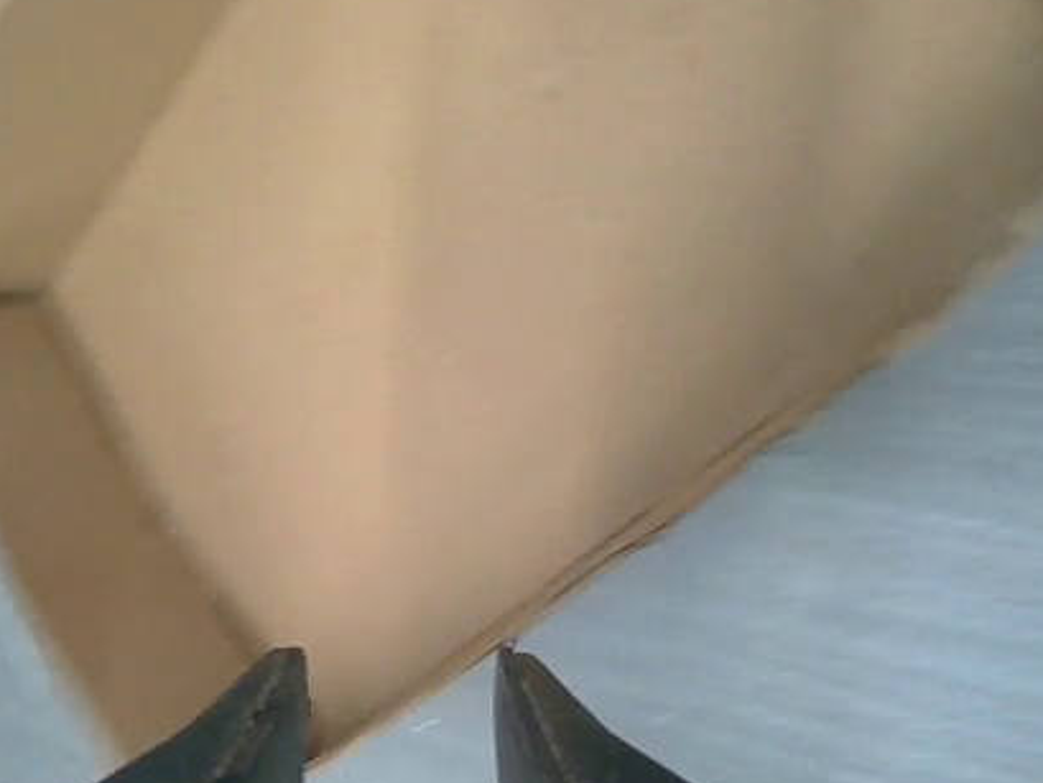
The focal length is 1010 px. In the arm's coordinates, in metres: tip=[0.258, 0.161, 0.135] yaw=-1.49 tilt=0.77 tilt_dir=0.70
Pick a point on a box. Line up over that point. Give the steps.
Box: pixel (490, 228)
Where the gripper would land: (633, 505)
Error right in the image ≈ -0.039 m
Error up in the image ≈ 0.066 m
Image right, in the arm's axes = (cos(yaw), sin(yaw)) = (cos(-1.49), sin(-1.49)) = (0.081, -0.997)
Image up, in the arm's axes = (-sin(yaw), cos(yaw)) = (0.997, 0.081)
Move = error right * image right + error up * image up = -0.039 * (0.081, -0.997) + 0.066 * (0.997, 0.081) = (0.063, 0.044) m
New position = tip + move = (0.258, 0.161) + (0.063, 0.044) = (0.321, 0.205) m
Distance to move = sqrt(0.063^2 + 0.044^2) = 0.077 m
Lined up to begin with (within 0.02 m)? 0.077 >= 0.02, so no
